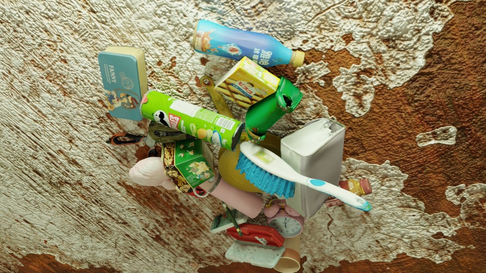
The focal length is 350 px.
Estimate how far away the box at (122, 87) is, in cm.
79.1
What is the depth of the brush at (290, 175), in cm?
72.7
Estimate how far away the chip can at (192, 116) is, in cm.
78.5
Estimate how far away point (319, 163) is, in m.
0.767
